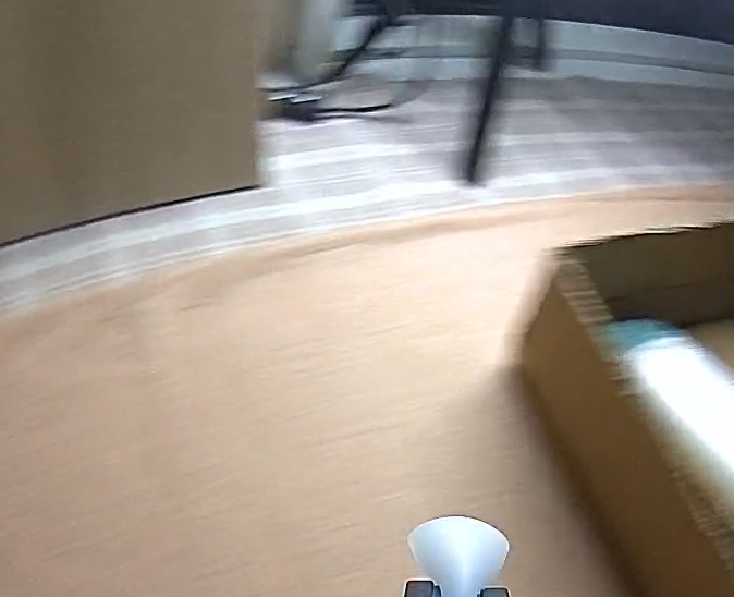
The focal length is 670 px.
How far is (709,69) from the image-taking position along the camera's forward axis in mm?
563

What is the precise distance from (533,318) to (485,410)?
0.043m

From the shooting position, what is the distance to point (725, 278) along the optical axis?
0.948 ft

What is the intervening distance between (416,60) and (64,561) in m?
0.393

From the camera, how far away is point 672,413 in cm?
24.4

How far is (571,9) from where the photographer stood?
1.663ft

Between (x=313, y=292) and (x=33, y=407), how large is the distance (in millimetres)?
133

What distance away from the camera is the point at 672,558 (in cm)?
18.8

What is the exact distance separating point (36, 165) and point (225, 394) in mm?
148

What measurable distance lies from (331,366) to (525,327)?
8.2 centimetres

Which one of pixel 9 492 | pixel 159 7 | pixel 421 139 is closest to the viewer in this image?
pixel 9 492

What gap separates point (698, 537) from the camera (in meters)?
0.174

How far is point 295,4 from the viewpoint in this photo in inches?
15.75

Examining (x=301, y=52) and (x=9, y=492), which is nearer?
(x=9, y=492)

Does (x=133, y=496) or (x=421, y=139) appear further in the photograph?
(x=421, y=139)

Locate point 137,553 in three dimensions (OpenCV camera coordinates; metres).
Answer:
(-0.083, 0.085, 0.214)

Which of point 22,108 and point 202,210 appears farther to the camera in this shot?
point 202,210

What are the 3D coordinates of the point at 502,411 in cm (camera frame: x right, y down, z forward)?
(5.6, 4.6, 27.2)

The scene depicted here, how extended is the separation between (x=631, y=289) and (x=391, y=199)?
141 mm

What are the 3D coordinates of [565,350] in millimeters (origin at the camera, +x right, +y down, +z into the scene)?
(74, 18, 244)

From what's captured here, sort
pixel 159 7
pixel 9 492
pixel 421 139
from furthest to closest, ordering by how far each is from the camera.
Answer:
1. pixel 421 139
2. pixel 159 7
3. pixel 9 492

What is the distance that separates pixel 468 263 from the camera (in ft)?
1.083

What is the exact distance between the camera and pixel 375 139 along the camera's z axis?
399 mm
